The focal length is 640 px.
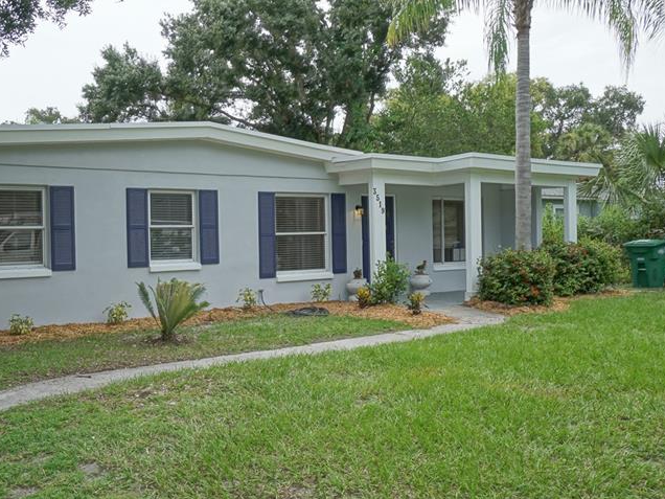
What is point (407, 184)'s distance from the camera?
42.1 ft

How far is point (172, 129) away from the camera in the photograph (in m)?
10.4

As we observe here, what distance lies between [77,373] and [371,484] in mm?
3912

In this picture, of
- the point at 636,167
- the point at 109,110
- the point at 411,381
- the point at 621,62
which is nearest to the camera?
the point at 411,381

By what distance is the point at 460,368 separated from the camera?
6.45m

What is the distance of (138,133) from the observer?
10033 mm

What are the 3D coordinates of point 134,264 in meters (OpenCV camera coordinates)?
(-3.26, 0.24, 10.25)

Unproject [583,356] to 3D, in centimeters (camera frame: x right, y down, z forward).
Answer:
(264, 112, 701)

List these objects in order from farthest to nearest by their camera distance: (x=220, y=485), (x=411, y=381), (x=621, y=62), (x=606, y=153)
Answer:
(x=606, y=153)
(x=621, y=62)
(x=411, y=381)
(x=220, y=485)

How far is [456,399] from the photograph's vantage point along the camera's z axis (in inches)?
213

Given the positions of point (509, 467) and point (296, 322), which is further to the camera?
point (296, 322)

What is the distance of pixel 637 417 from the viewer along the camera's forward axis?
200 inches

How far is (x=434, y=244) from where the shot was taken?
587 inches

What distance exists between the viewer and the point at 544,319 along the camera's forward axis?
977 centimetres

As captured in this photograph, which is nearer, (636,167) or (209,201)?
(209,201)

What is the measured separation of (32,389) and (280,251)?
677 cm

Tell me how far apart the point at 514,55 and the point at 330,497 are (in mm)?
11156

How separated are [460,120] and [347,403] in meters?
17.1

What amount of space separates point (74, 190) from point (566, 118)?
1628 inches

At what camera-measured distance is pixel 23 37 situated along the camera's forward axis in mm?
6735

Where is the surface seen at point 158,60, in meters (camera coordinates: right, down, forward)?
(-6.16, -6.69, 21.99)

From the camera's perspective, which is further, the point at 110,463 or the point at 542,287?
the point at 542,287

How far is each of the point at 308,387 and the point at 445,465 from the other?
6.14ft
